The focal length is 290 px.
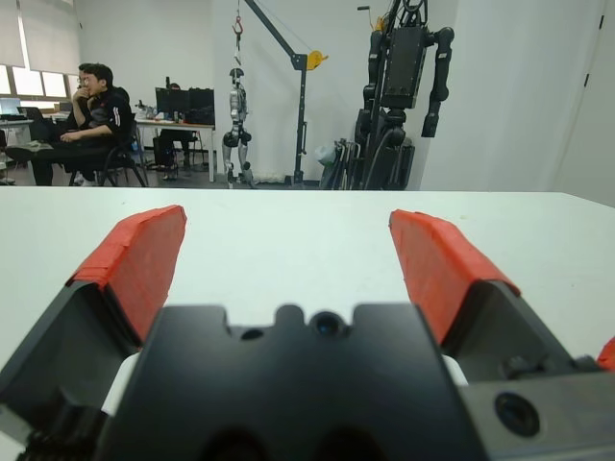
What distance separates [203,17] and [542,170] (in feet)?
13.164

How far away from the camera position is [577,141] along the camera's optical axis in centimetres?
229.8

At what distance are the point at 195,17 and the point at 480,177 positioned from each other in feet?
12.159

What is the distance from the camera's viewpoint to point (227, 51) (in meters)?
2.968

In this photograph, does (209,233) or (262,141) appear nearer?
(209,233)

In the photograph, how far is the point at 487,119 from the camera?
7.575 ft

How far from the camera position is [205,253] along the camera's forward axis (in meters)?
0.345

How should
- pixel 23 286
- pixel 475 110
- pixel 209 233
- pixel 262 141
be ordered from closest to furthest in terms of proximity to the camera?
pixel 23 286
pixel 209 233
pixel 475 110
pixel 262 141

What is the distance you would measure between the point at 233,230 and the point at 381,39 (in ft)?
5.738

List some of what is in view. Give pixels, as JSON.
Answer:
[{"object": "person", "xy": [91, 114]}]

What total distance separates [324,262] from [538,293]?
23.3 cm

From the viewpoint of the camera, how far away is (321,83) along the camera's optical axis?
10.277 ft

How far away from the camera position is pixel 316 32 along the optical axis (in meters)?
2.943

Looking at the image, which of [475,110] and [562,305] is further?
[475,110]

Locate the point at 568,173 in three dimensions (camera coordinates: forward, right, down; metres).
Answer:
(2.378, 2.345, -0.573)

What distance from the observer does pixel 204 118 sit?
365.7 cm

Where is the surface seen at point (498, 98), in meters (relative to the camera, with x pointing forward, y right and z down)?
(2.246, 1.641, -1.124)

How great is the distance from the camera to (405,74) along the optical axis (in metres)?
1.598
